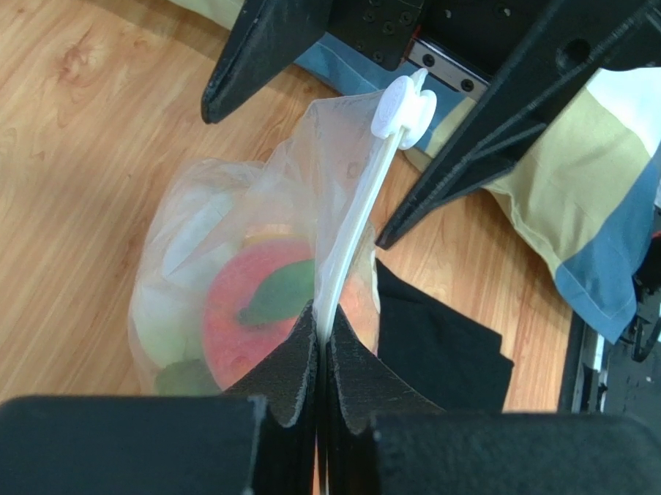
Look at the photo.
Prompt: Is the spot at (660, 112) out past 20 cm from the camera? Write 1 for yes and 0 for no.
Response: 1

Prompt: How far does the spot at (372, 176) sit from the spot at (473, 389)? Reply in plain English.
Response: That's roughly 37.4 cm.

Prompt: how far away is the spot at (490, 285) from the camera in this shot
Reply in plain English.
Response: Looks like 49.7 cm.

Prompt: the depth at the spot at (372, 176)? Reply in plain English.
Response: 12.6 cm or so.

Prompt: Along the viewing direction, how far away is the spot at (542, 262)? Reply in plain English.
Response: Around 53.2 cm.

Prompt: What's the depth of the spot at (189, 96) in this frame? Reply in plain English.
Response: I'd estimate 42.5 cm.

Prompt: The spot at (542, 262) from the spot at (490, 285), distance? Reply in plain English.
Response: Straight line: 8.2 cm.

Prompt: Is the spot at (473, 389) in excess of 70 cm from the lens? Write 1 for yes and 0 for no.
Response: 0

